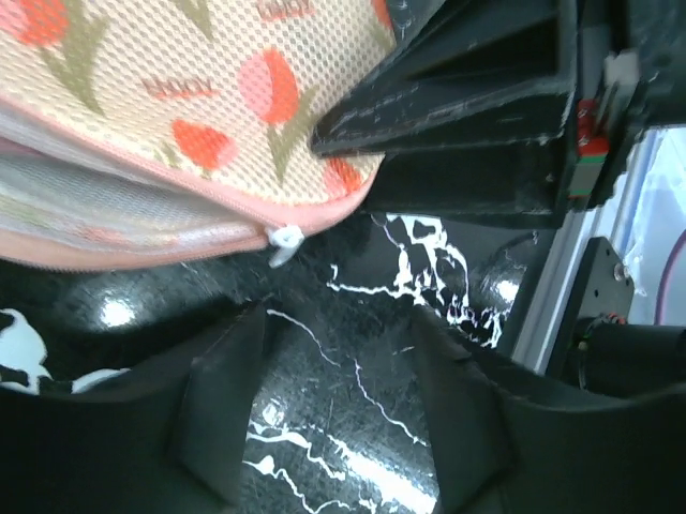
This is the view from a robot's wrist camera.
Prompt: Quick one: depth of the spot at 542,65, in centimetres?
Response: The spot at 542,65 is at a depth of 11.3 cm.

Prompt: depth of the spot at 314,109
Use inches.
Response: The camera sees the spot at 314,109 at a depth of 5.8 in.

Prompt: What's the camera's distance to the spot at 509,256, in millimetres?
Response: The z-distance from the camera to the spot at 509,256 is 271 mm.

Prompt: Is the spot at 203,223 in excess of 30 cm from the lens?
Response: no

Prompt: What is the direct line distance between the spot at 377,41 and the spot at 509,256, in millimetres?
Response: distance from the spot at 377,41 to the spot at 509,256 is roughly 164 mm

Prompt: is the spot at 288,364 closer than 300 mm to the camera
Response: yes

